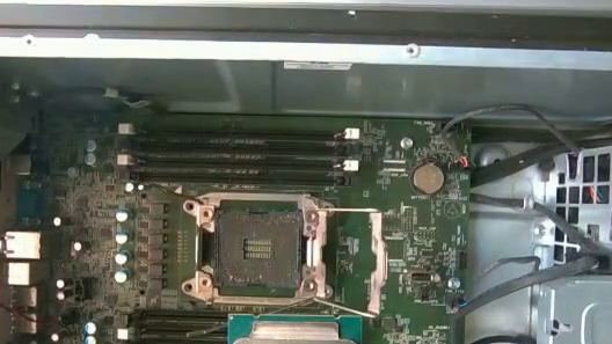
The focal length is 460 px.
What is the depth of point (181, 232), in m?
0.316
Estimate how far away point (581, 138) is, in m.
0.304
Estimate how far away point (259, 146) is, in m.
0.313
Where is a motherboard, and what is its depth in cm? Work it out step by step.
Pixel: (192, 221)
Endpoints: (52, 263), (464, 271)
Apparent size = √((464 − 52)² + (271 − 263)²) = 412 px
Physical size ≈ 28.5 cm
Depth = focal length × physical size / apparent size = 460 × 28.5 / 412 = 31.8 cm
